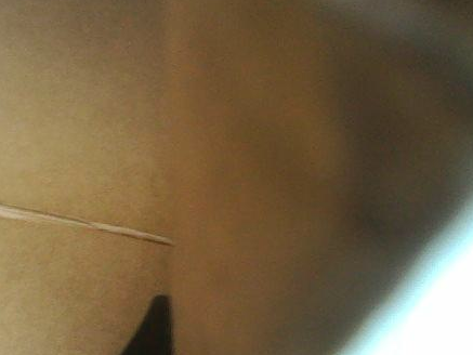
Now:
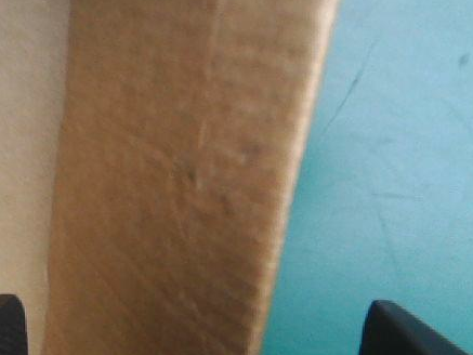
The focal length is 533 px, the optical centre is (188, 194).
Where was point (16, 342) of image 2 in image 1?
on the gripper
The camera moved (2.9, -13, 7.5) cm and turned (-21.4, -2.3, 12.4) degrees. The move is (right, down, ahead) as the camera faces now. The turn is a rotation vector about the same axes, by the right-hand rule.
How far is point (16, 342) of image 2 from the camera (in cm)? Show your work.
Same point in image 1: it moves with the camera, so can't triangulate
Depth by eye ≈ 11.5 cm
